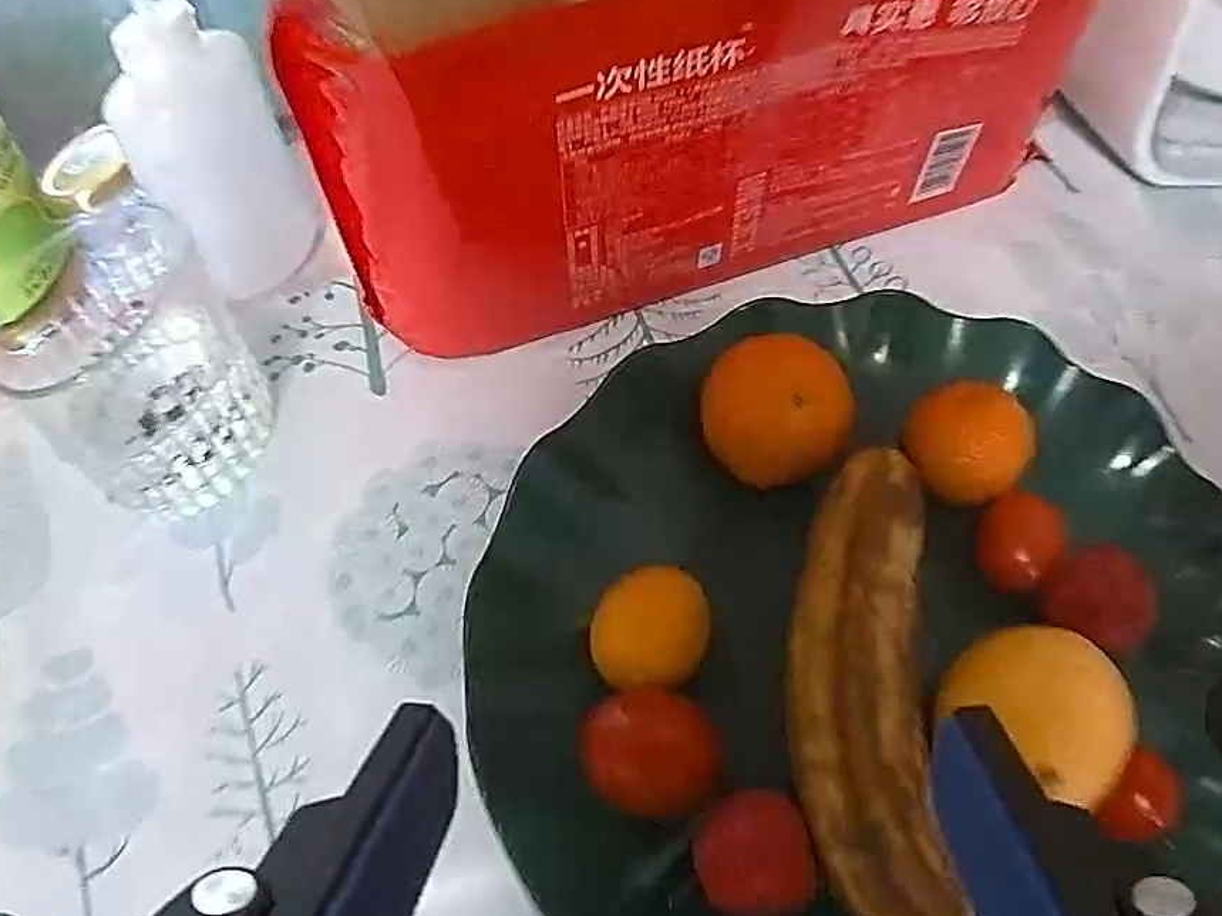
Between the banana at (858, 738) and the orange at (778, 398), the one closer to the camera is the banana.
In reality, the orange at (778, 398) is 4.6 cm wide.
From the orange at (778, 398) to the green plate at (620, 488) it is 5.4 cm.
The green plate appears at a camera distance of 26.3 cm.
